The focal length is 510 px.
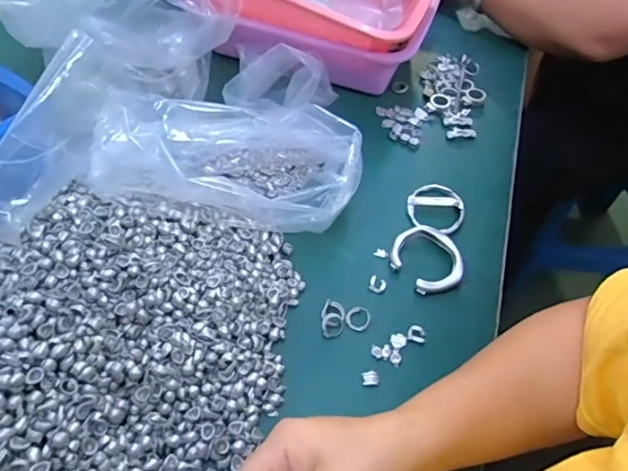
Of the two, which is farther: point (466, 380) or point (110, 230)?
point (110, 230)

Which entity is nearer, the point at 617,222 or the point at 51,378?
the point at 51,378

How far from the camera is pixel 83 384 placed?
37.5 cm

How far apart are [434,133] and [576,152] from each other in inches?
16.77

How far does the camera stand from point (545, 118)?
87.4 centimetres

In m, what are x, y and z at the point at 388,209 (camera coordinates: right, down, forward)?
(0.079, -0.028, 0.540)

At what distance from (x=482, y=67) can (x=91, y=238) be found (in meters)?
0.53

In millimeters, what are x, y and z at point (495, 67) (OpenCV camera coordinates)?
(245, -227, 682)

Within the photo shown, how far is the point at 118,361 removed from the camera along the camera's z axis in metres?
0.39

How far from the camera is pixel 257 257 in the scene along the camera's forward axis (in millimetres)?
482

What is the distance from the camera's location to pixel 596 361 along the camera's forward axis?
0.30m

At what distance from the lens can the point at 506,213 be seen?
0.54m

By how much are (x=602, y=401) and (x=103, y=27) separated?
555mm

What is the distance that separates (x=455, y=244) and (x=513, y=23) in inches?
14.07

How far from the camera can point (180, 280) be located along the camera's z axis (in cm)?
43.6

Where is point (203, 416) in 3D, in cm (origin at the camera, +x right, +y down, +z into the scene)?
(-8.6, 14.1, 39.8)

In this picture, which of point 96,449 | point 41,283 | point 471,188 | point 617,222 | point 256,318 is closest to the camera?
point 96,449

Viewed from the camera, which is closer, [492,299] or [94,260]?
[94,260]

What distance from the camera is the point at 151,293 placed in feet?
1.40

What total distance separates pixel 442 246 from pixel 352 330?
0.13 meters

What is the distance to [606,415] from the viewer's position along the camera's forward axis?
310 mm

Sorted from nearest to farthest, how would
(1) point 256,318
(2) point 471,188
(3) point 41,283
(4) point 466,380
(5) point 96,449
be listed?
1. (4) point 466,380
2. (5) point 96,449
3. (3) point 41,283
4. (1) point 256,318
5. (2) point 471,188

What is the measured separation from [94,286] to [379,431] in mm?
257
